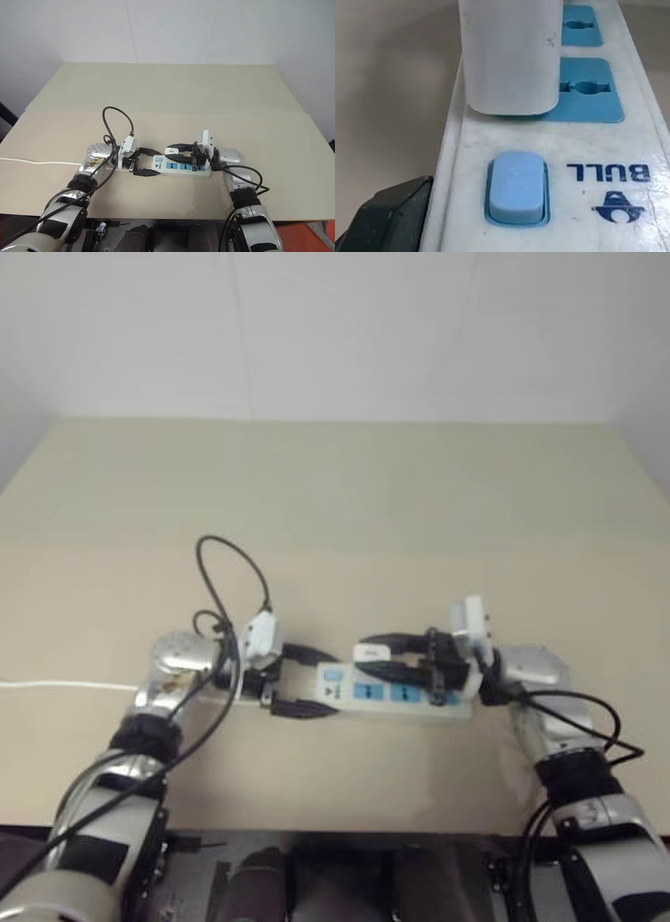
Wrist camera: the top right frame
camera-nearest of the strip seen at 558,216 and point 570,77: the strip seen at 558,216
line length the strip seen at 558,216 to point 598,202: 10 millimeters
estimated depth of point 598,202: 94 millimeters
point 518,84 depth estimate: 106 millimeters
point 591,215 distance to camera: 91 millimeters
